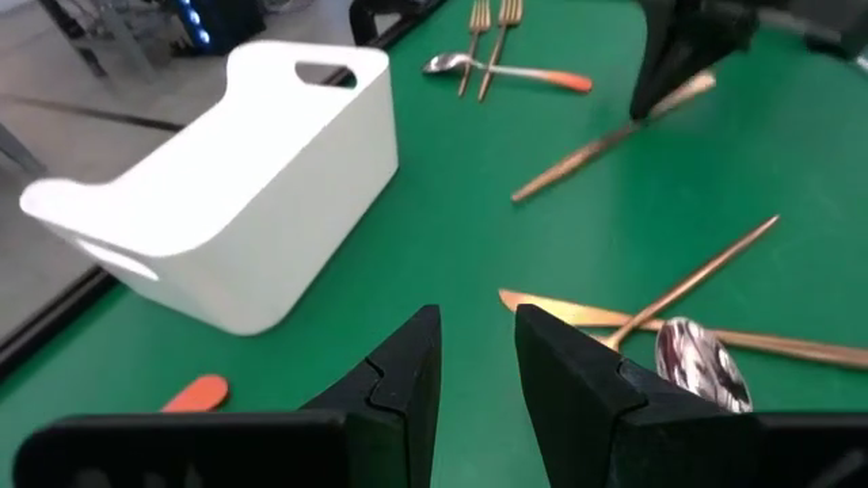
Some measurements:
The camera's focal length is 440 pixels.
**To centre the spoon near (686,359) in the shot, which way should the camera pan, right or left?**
Right.

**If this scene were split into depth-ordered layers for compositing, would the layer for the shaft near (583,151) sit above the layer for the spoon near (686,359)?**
No.

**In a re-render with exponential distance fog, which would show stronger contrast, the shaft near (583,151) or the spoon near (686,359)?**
The spoon.

